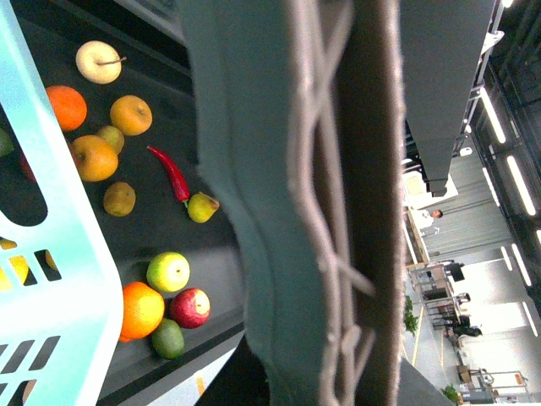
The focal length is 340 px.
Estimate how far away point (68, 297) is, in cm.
22.7
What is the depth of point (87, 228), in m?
0.209
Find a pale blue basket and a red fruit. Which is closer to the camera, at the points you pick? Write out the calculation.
Pale blue basket: pixel (76, 309), depth ≈ 22.6 cm
Red fruit: pixel (190, 306), depth ≈ 65.1 cm
Comparison: 22.6 < 65.1
Closer: pale blue basket
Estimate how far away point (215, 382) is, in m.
0.074
